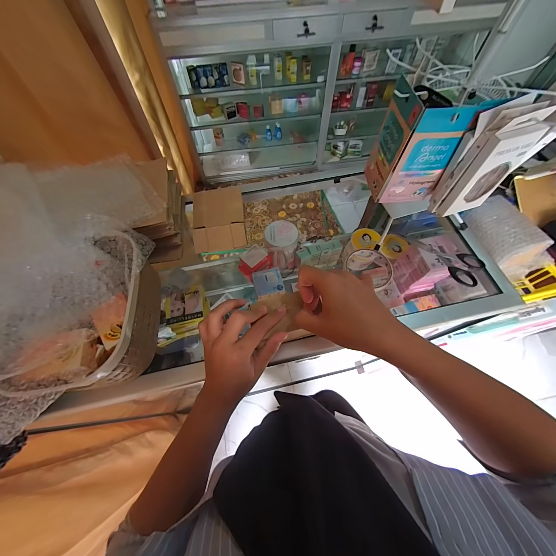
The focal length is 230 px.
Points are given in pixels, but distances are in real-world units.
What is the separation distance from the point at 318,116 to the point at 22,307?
6.433 ft

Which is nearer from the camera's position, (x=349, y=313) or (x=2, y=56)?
(x=349, y=313)

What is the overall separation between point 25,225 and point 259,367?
1.157 feet

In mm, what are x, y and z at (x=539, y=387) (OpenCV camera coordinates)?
(1414, 594, 1264)

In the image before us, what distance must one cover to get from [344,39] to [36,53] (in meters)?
1.394

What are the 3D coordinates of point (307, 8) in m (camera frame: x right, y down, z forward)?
(0.143, -1.304, 1.131)

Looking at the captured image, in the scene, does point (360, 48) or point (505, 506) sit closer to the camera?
point (505, 506)

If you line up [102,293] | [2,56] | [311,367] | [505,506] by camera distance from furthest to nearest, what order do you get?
[311,367], [2,56], [102,293], [505,506]

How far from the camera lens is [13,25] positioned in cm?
42.2

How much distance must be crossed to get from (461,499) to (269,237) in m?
0.515

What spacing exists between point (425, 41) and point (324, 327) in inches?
75.26

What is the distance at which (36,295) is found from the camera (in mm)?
298

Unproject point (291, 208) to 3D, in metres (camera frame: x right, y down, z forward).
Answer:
(0.108, -0.537, 1.819)

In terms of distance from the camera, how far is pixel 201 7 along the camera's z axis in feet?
3.671

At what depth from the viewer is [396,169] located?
1.092 feet

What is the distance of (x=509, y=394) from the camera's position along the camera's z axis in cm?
24.8

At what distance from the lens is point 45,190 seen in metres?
0.341

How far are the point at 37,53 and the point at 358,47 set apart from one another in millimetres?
1562

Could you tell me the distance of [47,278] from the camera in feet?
1.003

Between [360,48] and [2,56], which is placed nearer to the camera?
[2,56]

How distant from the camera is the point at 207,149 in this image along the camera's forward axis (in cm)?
195.6

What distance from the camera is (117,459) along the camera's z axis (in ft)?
2.288

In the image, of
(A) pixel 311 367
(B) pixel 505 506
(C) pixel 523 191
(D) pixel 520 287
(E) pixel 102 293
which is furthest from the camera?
(A) pixel 311 367
